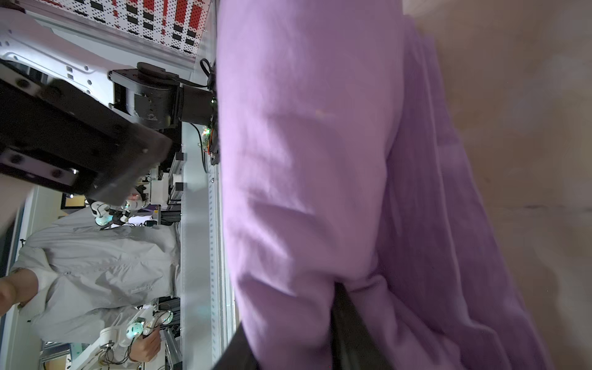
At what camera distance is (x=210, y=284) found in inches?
16.34

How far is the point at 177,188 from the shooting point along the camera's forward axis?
0.84 m

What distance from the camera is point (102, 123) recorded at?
0.17 m

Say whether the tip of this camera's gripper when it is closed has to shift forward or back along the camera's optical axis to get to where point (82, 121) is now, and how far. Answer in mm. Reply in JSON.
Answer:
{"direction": "forward", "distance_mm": 63}

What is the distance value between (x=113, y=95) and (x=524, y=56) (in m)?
0.43

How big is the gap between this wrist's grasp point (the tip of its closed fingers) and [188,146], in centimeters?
72.8

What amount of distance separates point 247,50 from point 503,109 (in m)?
0.10

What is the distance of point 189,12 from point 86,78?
0.37 meters

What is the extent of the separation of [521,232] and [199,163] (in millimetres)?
582

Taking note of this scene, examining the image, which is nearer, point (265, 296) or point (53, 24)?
point (265, 296)

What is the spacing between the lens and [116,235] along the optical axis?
101.8 centimetres

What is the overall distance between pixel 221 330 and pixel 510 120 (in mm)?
421

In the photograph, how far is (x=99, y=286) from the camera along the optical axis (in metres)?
0.89

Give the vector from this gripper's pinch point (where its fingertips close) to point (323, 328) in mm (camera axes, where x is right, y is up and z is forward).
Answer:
(7, 11, -35)

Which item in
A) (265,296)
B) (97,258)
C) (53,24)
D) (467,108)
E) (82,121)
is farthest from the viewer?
(97,258)

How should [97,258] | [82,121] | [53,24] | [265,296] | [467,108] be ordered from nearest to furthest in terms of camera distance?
[265,296], [467,108], [82,121], [53,24], [97,258]

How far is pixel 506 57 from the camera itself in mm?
78

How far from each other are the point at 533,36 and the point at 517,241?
0.07 m

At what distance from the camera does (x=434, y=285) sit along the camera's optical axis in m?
0.08

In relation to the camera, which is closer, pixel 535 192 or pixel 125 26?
pixel 535 192

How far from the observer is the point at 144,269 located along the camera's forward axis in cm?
98.0

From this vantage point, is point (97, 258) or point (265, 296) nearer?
point (265, 296)

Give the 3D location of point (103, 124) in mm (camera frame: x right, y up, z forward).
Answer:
(-156, 44, 167)

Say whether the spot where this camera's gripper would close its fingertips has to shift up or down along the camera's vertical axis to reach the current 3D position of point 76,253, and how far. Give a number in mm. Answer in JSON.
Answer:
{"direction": "down", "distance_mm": 243}

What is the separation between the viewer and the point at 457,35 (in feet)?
0.29

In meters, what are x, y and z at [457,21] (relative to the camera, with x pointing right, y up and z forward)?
(0.070, 0.066, 0.090)

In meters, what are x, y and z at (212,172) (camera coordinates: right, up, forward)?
(-0.170, 0.020, 0.422)
